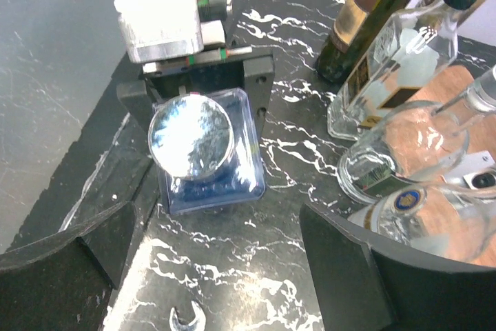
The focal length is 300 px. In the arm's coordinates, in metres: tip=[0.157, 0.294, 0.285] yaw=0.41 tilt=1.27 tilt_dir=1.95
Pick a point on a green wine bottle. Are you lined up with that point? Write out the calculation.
Green wine bottle: pixel (363, 16)
Spot straight below the gripper: (197, 260)
Gap right in the image ≈ 0.213 m
Gap up in the image ≈ 0.299 m
Image right, in the arm's axes = (cos(yaw), sin(yaw)) = (cos(0.41), sin(0.41)) = (0.917, 0.399)
Image up, in the arm's axes = (-sin(yaw), cos(yaw)) = (-0.399, 0.917)
Move = gap right * image right + gap up * image up = 0.213 * (0.917, 0.399) + 0.299 * (-0.399, 0.917) = (0.076, 0.359) m
New position = tip + move = (0.157, 0.294) + (0.076, 0.359) = (0.233, 0.653) m
Length of the move = sqrt(0.076^2 + 0.359^2) = 0.367 m
Lined up (within 0.02 m)? 0.367 >= 0.02, so no
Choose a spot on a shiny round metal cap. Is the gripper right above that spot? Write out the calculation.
Shiny round metal cap: pixel (191, 138)
Spot straight below the gripper: (197, 260)
Gap right in the image ≈ -0.014 m
Gap up in the image ≈ 0.021 m
Image right, in the arm's axes = (cos(yaw), sin(yaw)) = (cos(0.41), sin(0.41)) = (0.917, 0.399)
Image up, in the arm's axes = (-sin(yaw), cos(yaw)) = (-0.399, 0.917)
Move = gap right * image right + gap up * image up = -0.014 * (0.917, 0.399) + 0.021 * (-0.399, 0.917) = (-0.021, 0.014) m
New position = tip + move = (0.157, 0.294) + (-0.021, 0.014) = (0.136, 0.308) m
Length of the move = sqrt((-0.021)^2 + 0.014^2) = 0.025 m
Lined up (within 0.02 m)? 0.025 >= 0.02, so no
